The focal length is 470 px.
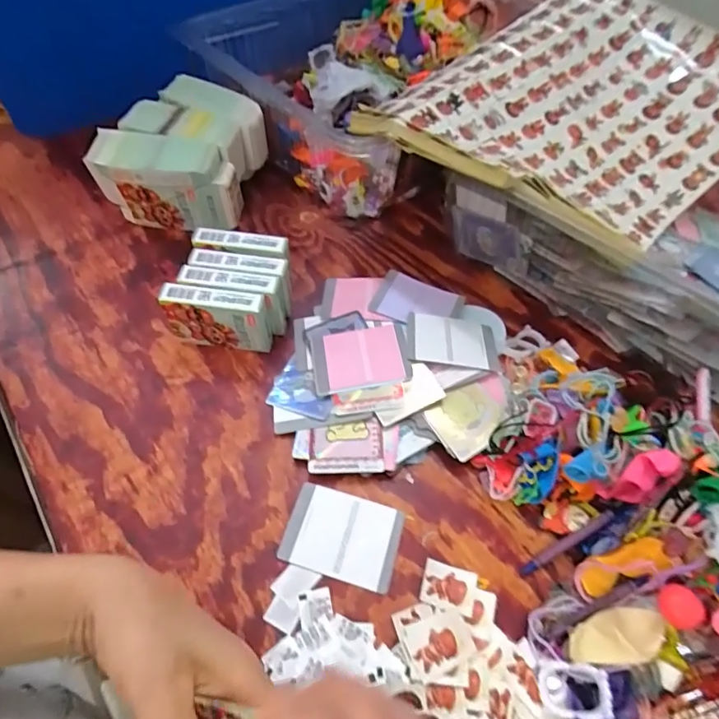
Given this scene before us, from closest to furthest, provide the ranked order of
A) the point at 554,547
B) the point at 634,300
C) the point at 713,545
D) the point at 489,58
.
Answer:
the point at 713,545 → the point at 554,547 → the point at 634,300 → the point at 489,58

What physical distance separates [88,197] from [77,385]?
26.8 centimetres

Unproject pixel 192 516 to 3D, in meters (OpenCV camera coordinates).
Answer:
(-0.134, 0.126, 0.377)

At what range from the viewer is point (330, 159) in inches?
22.38

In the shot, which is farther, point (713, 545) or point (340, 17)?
point (340, 17)

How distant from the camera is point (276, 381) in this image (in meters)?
0.448

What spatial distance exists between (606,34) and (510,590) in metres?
0.620

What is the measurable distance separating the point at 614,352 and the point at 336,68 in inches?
20.52

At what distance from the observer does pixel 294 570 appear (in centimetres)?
35.7

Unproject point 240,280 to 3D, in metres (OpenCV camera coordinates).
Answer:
(-0.109, -0.072, 0.433)

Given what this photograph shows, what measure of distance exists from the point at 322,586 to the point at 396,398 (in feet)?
0.534

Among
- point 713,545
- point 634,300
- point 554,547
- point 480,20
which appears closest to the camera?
point 713,545

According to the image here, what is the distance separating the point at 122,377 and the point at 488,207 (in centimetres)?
39.7

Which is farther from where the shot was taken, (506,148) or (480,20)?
(480,20)

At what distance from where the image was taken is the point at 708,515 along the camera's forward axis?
0.329m

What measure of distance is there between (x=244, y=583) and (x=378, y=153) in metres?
0.498

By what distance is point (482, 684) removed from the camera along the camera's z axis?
316 mm

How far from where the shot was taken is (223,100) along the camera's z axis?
0.561 meters

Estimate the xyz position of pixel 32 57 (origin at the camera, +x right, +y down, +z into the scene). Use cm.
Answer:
(-36.2, -33.4, 52.1)

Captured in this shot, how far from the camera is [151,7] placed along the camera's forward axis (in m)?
0.409

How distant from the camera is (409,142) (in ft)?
1.434

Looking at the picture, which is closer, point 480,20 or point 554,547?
point 554,547

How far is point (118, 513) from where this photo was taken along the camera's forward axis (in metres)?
0.378
